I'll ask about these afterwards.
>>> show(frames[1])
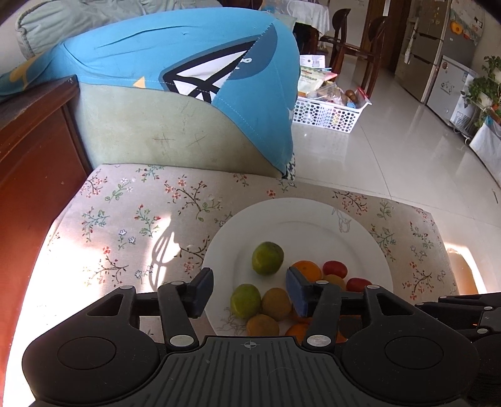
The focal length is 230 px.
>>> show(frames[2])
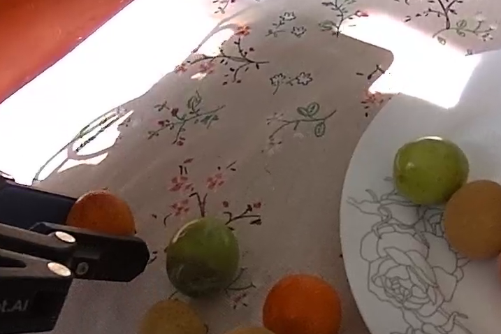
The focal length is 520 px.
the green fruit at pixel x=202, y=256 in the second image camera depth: 202mm
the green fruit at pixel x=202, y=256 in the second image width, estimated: 29mm
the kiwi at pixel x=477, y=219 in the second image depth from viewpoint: 178mm
